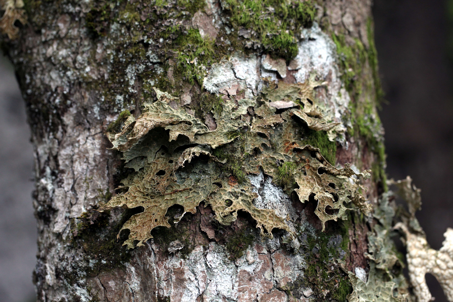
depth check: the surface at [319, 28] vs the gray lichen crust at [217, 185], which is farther The surface at [319, 28].
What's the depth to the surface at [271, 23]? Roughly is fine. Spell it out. Two hundred fifty-two millimetres.
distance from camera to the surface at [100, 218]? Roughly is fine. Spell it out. Two hundred thirty-nine millimetres.
